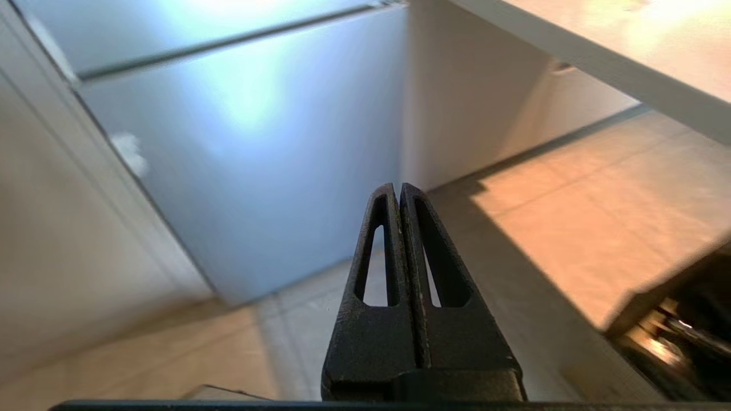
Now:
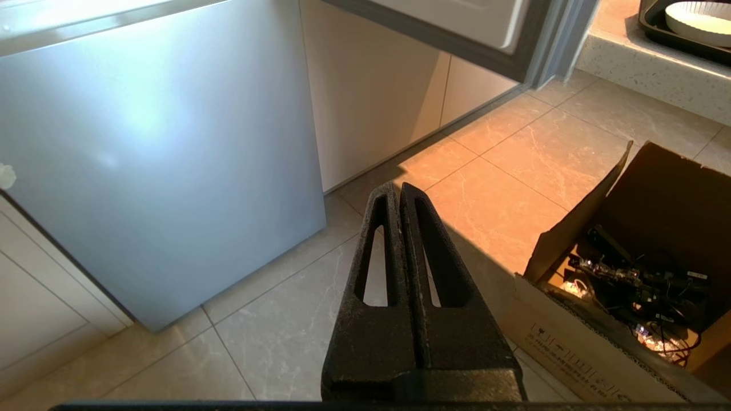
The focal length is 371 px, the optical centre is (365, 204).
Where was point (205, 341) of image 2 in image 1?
[273, 325]
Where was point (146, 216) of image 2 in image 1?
[240, 207]
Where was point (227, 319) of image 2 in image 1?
[295, 309]
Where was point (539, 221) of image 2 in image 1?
[629, 265]
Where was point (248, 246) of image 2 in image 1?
[323, 245]
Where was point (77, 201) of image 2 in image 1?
[187, 189]
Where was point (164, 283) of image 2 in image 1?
[246, 267]
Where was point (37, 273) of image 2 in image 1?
[148, 242]
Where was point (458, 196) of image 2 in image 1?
[540, 223]
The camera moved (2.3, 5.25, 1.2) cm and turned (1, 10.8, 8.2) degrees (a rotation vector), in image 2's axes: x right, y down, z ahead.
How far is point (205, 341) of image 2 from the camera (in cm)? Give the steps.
Match in image 1: (273, 325)
Lens distortion: small
Without the rotation = (273, 325) rotated by (-1, -10.8, -8.2) degrees = (214, 358)
Disparity in y = 358 - 341 = 17 px
Pixels from centre = 358 - 204 = 154 px
Depth = (focal length * move down - pixels from centre * move ahead) / disparity = (371 * 5.25 - 154 * 1.2) / 17 = (1947.75 - 184.8) / 17 = 1762.95 / 17 = 103.7 cm
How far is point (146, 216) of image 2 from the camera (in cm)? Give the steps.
Match in image 1: (240, 207)
Lens distortion: small
Without the rotation = (240, 207) rotated by (-1, -10.8, -8.2) degrees = (158, 239)
Disparity in y = 239 - 216 = 23 px
Pixels from centre = 239 - 204 = 35 px
Depth = (focal length * move down - pixels from centre * move ahead) / disparity = (371 * 5.25 - 35 * 1.2) / 23 = (1947.75 - 42) / 23 = 1905.75 / 23 = 82.9 cm
